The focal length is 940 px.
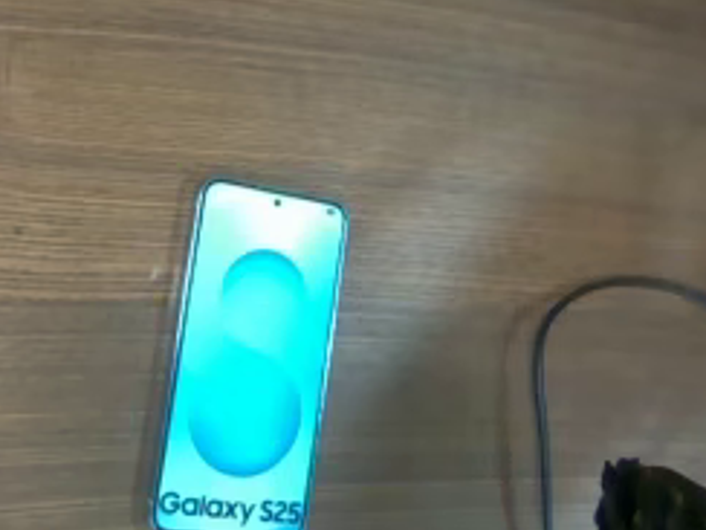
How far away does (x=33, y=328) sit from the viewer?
1.173 ft

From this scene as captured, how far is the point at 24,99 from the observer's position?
0.35m

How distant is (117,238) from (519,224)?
207mm

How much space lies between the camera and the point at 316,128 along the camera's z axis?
0.42 meters

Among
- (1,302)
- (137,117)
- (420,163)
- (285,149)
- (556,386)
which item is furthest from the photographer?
(556,386)

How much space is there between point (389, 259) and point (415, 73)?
0.291ft

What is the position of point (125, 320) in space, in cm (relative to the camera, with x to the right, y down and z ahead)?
(-9.3, 2.3, 37.8)

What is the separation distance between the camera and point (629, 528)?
0.11 metres

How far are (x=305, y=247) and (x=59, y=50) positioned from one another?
13.4 cm

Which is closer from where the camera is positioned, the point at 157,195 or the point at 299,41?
the point at 157,195

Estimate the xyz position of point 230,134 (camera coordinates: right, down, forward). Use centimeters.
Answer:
(-5.3, -5.6, 40.1)

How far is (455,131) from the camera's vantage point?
1.520 feet

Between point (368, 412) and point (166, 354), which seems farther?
point (368, 412)

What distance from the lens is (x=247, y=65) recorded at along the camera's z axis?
40.5cm

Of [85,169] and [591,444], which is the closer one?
[85,169]

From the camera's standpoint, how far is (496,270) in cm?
47.6

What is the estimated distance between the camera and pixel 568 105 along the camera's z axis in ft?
1.64

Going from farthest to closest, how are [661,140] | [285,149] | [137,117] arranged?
[661,140]
[285,149]
[137,117]

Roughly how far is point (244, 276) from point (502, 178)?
150 mm

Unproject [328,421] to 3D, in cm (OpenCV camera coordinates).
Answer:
(-1.3, 6.8, 42.8)

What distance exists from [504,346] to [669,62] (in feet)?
0.62

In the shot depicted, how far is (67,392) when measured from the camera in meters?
0.36

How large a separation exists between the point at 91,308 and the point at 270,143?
107 mm
